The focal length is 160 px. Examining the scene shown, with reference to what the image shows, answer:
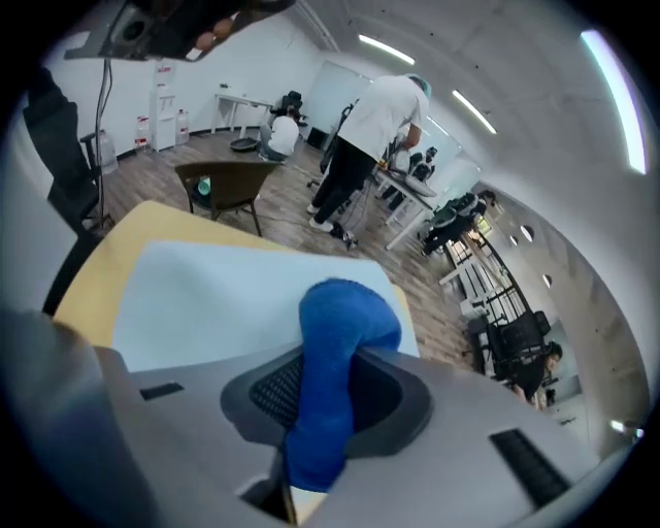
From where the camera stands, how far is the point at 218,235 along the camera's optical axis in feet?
0.76

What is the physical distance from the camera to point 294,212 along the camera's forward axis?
1614mm

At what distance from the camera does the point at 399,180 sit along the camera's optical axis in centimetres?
143.0

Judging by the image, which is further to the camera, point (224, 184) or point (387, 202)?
point (387, 202)

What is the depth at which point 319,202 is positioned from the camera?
1.69m

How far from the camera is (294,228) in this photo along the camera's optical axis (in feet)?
4.82

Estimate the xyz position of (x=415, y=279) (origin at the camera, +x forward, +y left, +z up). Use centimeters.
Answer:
(193.6, -111.2, -20.1)

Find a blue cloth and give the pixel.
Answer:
[335, 356]

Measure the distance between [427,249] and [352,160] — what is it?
2293 mm

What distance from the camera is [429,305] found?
5.717ft

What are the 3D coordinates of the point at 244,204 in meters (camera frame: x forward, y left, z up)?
(0.793, 0.503, 0.349)

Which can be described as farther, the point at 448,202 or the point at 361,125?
the point at 448,202

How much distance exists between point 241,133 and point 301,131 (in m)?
2.47

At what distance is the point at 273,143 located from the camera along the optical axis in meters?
1.73

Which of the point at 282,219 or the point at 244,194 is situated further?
the point at 282,219

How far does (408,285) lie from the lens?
1.79 metres

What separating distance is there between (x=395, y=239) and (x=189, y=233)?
201.6 cm

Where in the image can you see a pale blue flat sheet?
(207, 294)

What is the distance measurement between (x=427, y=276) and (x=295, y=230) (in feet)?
6.65
